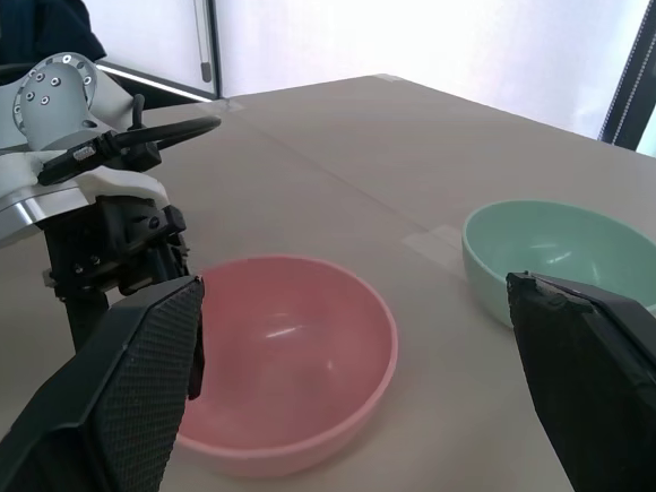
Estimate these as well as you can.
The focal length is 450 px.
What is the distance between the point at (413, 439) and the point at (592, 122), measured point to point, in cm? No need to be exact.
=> I'd say 92 centimeters.
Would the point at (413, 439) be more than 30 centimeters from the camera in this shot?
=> no
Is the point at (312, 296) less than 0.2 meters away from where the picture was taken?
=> no
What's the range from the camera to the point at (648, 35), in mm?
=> It's about 760 millimeters away.
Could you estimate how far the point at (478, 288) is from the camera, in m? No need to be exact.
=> 0.29 meters or so.
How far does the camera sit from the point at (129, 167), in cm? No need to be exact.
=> Roughly 23 centimeters.
